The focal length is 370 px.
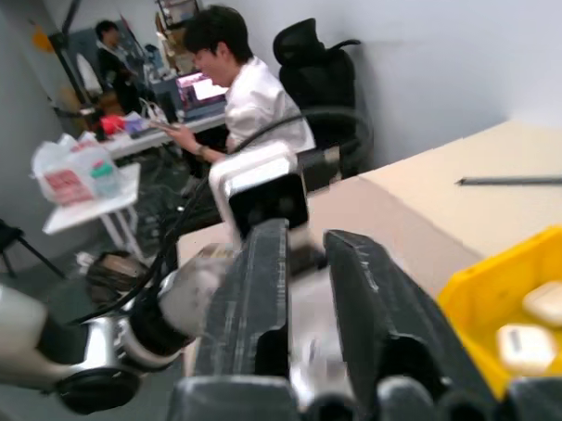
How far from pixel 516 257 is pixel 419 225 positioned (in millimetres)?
214

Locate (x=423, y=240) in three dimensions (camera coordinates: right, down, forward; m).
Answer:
(0.196, 0.042, 0.507)

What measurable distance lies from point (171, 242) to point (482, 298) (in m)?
0.275

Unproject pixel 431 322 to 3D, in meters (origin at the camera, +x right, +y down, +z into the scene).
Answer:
(0.027, 0.020, 0.065)

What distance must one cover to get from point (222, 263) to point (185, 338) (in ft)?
0.275

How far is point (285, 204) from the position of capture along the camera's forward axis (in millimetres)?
188

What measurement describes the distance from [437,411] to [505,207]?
573mm

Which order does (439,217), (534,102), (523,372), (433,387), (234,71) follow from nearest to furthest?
(433,387) < (523,372) < (439,217) < (534,102) < (234,71)

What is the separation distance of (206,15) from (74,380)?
3.639 feet

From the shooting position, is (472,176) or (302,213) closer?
(302,213)

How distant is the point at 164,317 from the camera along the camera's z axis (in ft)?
0.965

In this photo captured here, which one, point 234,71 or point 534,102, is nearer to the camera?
point 534,102

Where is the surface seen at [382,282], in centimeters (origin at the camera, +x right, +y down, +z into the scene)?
(2.0, 1.4, 7.1)

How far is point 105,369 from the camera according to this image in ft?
0.950

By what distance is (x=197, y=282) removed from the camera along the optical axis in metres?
0.275

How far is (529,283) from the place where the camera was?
0.348m

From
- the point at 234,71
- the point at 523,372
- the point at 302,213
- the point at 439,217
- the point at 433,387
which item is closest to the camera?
the point at 433,387

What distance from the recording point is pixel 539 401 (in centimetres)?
4.6

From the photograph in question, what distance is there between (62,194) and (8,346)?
1.323 meters

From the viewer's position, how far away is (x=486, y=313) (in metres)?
0.337

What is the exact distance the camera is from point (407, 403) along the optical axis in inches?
1.86

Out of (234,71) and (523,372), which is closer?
(523,372)

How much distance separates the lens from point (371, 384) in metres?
0.066
